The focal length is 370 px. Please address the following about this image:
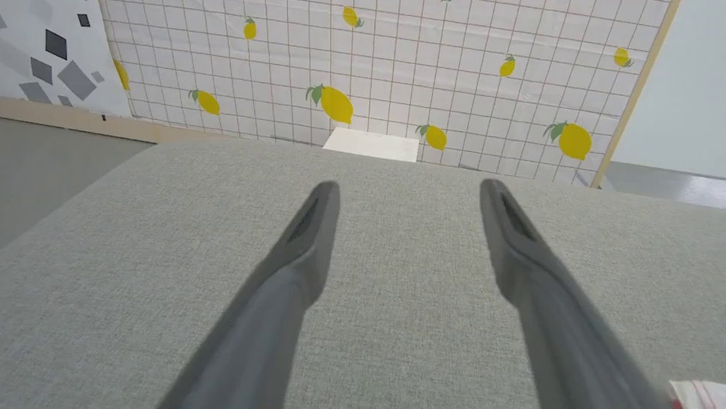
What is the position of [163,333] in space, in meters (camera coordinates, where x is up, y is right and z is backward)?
(-0.074, -0.116, -0.229)

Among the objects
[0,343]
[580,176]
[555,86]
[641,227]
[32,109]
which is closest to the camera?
[0,343]

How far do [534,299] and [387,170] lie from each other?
32.4cm

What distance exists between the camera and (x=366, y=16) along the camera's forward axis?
748mm

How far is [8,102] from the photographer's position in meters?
1.08

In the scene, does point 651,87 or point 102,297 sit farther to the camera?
point 651,87

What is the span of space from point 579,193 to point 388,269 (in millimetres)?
249

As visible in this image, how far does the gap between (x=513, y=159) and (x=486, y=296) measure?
71.8 cm

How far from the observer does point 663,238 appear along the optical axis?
314 millimetres

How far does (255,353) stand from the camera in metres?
0.07

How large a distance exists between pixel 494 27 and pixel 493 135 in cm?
25.0

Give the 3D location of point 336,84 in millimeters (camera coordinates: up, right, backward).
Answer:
(284, -63, -856)

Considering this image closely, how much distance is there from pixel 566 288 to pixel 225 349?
0.06 meters

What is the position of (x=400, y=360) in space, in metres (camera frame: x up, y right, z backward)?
(-0.087, 0.021, -0.215)

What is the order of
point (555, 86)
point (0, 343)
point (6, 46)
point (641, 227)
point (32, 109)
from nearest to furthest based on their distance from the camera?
1. point (0, 343)
2. point (641, 227)
3. point (555, 86)
4. point (6, 46)
5. point (32, 109)

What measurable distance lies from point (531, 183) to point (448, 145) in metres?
0.52

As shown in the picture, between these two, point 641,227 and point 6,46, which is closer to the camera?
point 641,227

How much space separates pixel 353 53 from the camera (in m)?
0.80

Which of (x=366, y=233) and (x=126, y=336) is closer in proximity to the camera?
(x=126, y=336)

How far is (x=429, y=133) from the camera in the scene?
0.89 meters

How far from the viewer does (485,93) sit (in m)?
0.80

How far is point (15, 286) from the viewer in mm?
261

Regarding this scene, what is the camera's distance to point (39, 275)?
0.877 feet
